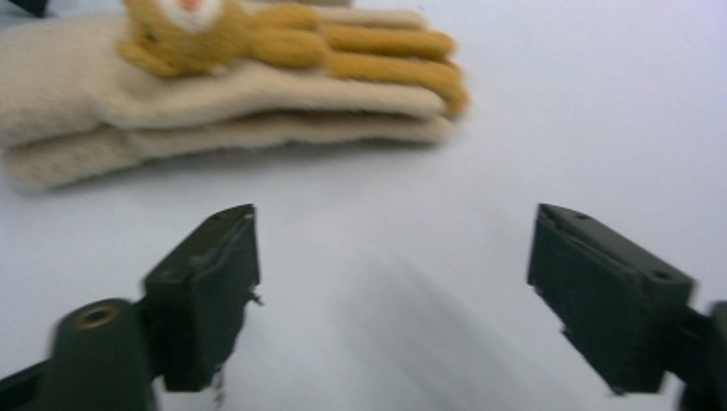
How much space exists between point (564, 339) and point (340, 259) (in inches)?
3.37

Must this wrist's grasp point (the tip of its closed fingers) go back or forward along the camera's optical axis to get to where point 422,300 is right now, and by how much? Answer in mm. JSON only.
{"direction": "forward", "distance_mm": 25}

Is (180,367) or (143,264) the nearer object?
(180,367)

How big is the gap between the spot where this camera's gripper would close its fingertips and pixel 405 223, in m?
0.042

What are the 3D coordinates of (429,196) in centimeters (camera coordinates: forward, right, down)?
(16.1, 2.9, -0.4)

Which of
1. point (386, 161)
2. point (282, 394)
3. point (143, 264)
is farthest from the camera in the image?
point (386, 161)

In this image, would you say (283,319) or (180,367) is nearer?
(180,367)

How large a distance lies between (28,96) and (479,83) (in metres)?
0.201

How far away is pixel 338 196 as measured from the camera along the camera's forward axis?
0.525 feet

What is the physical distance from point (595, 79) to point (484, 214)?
0.392 ft

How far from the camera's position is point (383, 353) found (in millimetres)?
127

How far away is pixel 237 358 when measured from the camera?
0.410 feet

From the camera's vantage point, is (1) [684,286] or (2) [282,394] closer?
(1) [684,286]

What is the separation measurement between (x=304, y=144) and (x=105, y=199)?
0.088 metres

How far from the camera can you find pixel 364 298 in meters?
0.137

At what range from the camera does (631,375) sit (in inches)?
2.61

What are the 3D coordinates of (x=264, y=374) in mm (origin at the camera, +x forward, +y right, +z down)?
(123, -32, 56)

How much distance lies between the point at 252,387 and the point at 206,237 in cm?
6.8

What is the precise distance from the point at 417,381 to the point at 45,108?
6.63 inches

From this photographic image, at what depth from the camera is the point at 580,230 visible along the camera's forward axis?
7.9 cm

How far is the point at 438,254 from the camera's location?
14.7 centimetres

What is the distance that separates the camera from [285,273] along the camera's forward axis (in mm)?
141

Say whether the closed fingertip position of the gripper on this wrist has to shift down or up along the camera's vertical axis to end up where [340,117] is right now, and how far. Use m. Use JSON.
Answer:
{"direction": "up", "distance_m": 0.045}

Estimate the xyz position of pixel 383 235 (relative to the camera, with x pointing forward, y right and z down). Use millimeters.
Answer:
(151, 8, 12)

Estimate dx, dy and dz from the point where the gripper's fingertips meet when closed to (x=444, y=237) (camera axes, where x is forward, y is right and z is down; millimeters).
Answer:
(39, 24, 6)

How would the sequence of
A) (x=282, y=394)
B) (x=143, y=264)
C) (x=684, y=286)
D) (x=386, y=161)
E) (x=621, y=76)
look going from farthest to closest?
1. (x=621, y=76)
2. (x=386, y=161)
3. (x=143, y=264)
4. (x=282, y=394)
5. (x=684, y=286)

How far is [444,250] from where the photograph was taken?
0.485ft
